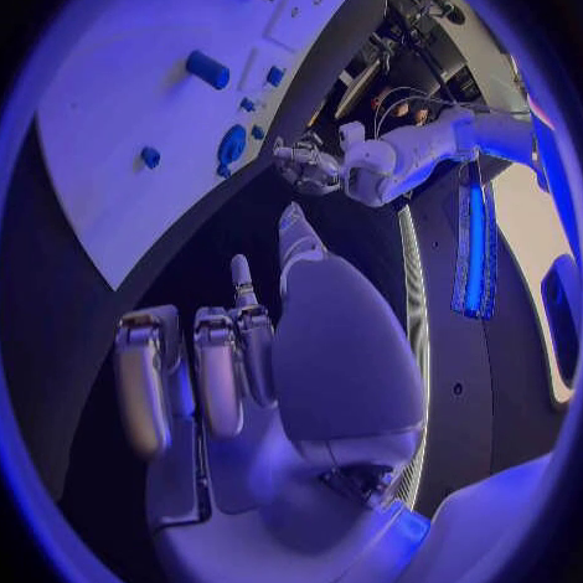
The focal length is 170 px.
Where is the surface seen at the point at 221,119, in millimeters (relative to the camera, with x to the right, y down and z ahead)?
(-96, -192, 173)

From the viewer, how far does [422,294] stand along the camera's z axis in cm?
142.9

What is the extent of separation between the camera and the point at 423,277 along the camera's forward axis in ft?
4.933

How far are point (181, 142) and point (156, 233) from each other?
4.70 inches

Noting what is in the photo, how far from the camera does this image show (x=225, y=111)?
16.6cm

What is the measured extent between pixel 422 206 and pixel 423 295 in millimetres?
1242

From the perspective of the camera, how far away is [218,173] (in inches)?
10.16

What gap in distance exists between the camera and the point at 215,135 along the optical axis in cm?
18.8

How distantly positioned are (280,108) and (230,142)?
0.187m

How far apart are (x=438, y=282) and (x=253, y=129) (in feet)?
6.216

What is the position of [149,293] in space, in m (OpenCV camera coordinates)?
(-0.285, 0.003, 0.263)

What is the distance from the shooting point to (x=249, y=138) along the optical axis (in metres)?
0.285

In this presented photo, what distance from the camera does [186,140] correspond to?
0.144 metres

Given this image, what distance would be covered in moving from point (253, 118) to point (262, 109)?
25 millimetres

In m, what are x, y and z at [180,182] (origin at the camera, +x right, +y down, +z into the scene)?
(-0.156, -0.123, 0.185)

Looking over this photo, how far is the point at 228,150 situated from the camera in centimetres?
22.8

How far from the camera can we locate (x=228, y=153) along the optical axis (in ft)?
0.763

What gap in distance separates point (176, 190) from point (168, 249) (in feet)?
0.414

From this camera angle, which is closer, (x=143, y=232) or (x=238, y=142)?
(x=143, y=232)
